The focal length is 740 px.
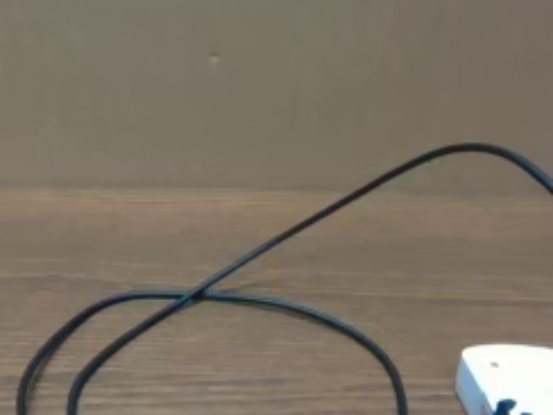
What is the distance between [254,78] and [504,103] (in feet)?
0.663

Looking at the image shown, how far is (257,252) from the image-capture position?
20.87 inches

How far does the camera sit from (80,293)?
0.472m

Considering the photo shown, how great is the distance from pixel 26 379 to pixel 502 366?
0.244 meters

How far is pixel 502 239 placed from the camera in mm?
589

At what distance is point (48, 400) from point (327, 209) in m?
0.293

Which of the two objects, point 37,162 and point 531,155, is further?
point 531,155

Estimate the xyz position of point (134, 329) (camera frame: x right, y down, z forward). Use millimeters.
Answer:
(-86, 74, 437)

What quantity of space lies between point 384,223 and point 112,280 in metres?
0.224

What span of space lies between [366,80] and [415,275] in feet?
0.580

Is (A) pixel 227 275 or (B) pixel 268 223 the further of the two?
(B) pixel 268 223

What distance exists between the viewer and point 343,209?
2.027 ft

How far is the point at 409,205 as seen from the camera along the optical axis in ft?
2.082

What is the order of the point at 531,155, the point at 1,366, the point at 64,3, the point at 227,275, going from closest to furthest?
the point at 1,366
the point at 227,275
the point at 64,3
the point at 531,155

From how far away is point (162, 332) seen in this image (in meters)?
0.444

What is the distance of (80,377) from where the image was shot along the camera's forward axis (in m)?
0.391

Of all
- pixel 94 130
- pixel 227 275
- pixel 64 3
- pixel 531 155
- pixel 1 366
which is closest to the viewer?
pixel 1 366

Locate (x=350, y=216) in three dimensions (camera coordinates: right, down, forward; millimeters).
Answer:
(55, 7, 605)

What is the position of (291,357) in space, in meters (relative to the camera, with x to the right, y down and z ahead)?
(0.007, 0.086, 0.432)

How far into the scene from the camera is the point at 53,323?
44.0cm

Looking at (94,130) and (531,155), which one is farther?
(531,155)

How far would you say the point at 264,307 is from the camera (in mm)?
477
